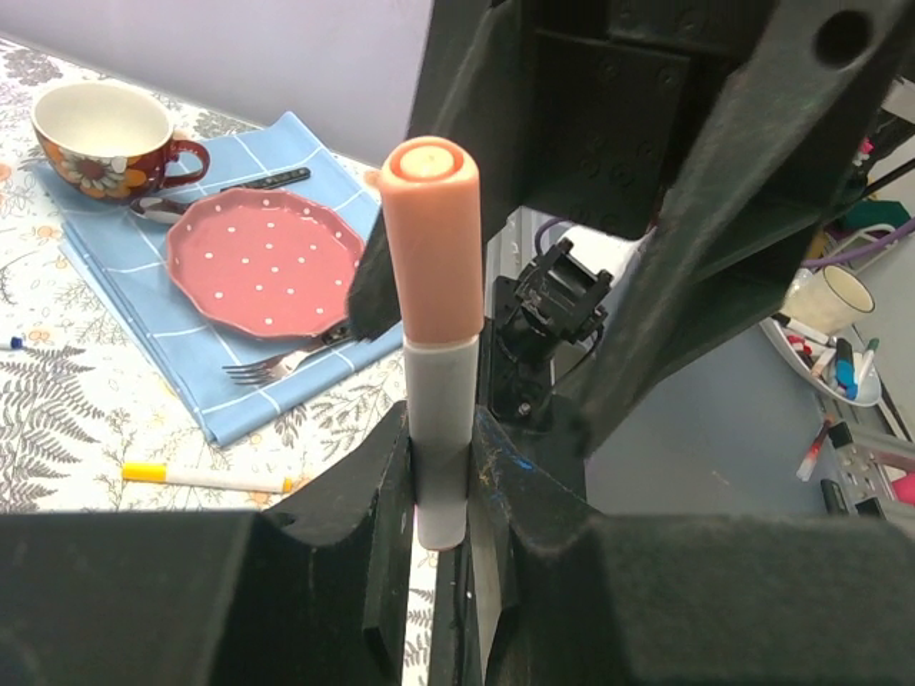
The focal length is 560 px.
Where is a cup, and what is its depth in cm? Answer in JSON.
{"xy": [100, 157], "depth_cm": 47.7}
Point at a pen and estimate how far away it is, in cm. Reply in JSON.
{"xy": [436, 429], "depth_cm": 11.7}
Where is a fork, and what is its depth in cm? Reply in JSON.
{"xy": [286, 365], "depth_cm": 50.8}
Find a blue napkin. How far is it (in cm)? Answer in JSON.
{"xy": [129, 272], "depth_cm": 50.5}
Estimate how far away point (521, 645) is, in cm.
5.8
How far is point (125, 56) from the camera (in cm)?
68.7
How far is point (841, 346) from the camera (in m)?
0.80
